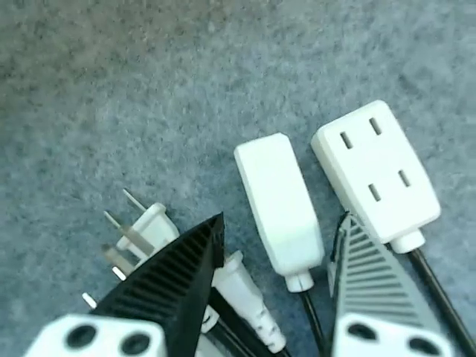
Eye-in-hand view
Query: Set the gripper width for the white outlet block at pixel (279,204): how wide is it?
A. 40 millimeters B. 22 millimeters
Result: B
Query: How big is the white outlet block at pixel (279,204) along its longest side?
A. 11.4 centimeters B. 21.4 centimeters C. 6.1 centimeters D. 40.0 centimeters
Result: C
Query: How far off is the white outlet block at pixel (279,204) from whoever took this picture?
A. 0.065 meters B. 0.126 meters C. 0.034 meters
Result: B
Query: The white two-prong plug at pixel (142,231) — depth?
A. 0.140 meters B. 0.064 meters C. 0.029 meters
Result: A
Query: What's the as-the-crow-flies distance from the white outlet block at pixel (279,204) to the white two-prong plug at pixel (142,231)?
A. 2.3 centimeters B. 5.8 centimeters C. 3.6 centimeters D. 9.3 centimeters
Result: B
